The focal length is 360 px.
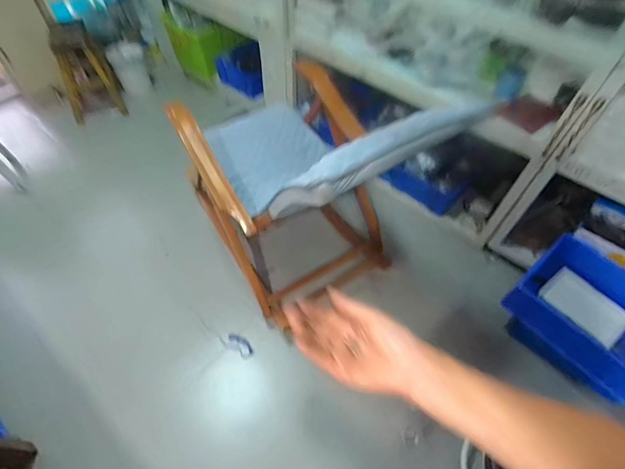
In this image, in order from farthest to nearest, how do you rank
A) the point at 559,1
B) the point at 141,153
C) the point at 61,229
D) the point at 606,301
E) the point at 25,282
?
the point at 141,153 → the point at 61,229 → the point at 25,282 → the point at 606,301 → the point at 559,1

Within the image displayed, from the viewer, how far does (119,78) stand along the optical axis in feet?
6.848

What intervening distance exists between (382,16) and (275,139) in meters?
0.628

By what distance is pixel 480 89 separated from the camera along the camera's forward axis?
1.334 m

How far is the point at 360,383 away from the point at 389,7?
1.454 meters

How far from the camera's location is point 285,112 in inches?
55.17

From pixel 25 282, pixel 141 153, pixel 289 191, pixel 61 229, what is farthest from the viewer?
pixel 141 153

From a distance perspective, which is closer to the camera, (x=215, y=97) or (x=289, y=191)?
(x=289, y=191)

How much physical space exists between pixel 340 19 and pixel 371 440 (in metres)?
1.552

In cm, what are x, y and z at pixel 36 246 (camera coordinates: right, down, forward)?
(-127.1, 5.5, 166.1)

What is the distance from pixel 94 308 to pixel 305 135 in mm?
1104

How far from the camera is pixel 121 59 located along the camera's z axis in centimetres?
206.1

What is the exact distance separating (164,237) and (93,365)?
0.639m

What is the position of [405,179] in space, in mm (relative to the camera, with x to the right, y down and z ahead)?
(447, -264, 1727)

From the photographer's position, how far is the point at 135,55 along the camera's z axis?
82.66 inches

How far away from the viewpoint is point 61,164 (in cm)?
187.6

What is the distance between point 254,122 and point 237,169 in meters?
0.201

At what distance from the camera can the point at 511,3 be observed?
1.198 meters

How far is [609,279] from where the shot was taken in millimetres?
1254

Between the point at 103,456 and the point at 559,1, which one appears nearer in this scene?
the point at 559,1

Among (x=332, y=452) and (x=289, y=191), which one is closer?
(x=289, y=191)

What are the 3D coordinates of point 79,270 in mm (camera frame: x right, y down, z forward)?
(-1042, 160, 1618)

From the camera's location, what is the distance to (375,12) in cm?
139.1
